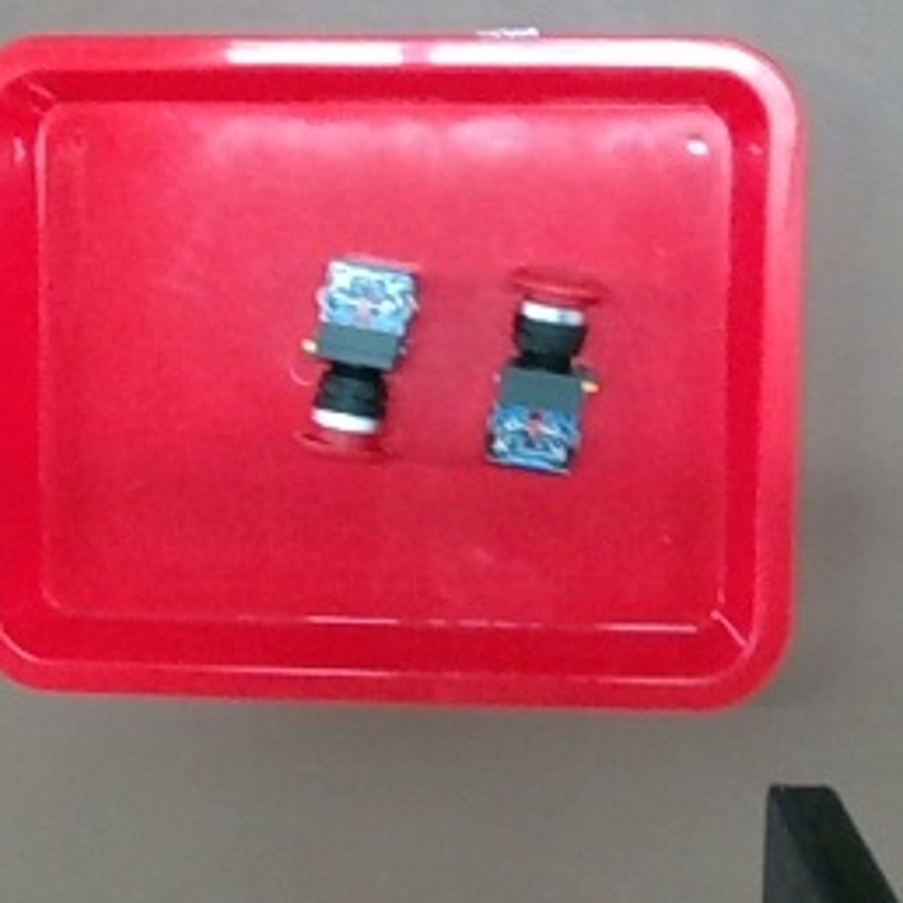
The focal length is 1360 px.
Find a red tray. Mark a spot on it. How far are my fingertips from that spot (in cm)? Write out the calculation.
Where the fingertips would meet: at (370, 815), depth: about 16.4 cm
Red tray: at (169, 190), depth: about 56.2 cm
Forward = object depth - fingertip depth = 56.2 - 16.4 = 39.8 cm
Right of the fingertips: about -10.8 cm
Down from the fingertips: about -10.8 cm
Total distance = sqrt(forward^2 + right^2 + down^2) = sqrt(39.8^2 + (-10.8)^2 + (-10.8)^2) = 42.6 cm
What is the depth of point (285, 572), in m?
0.57
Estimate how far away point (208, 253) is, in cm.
56.4
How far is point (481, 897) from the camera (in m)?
0.58
